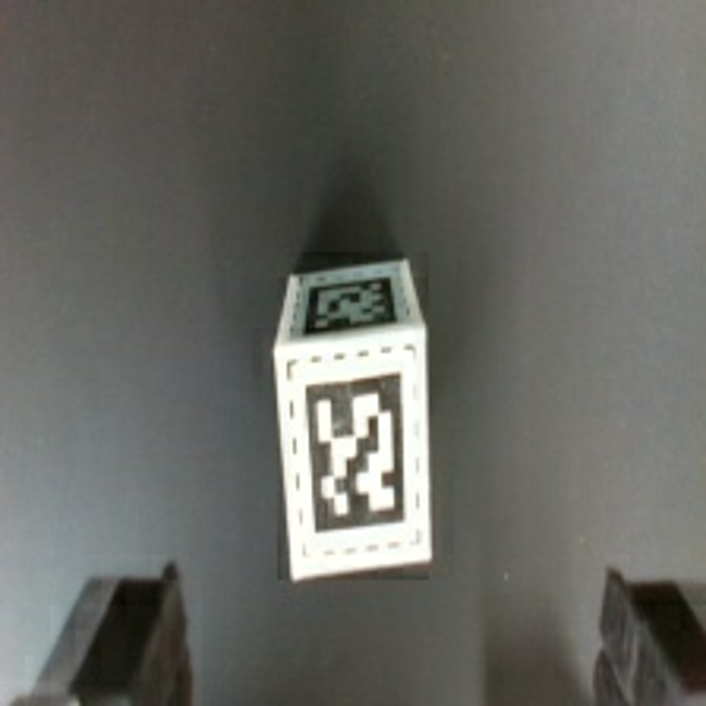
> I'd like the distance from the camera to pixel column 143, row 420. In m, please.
roughly 0.133 m
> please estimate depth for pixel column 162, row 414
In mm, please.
roughly 133 mm
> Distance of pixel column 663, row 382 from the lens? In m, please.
roughly 0.134 m
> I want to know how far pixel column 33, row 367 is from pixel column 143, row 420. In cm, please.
roughly 2.8 cm
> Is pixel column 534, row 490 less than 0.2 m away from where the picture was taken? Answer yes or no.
yes
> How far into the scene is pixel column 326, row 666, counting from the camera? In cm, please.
roughly 15.1 cm
